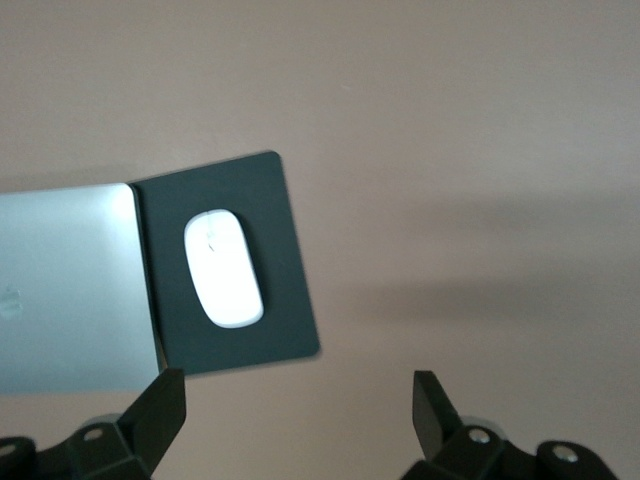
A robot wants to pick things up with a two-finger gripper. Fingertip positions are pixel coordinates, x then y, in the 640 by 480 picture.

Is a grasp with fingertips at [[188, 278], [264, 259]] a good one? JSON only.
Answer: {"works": true}

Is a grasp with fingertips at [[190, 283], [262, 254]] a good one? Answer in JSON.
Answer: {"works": true}

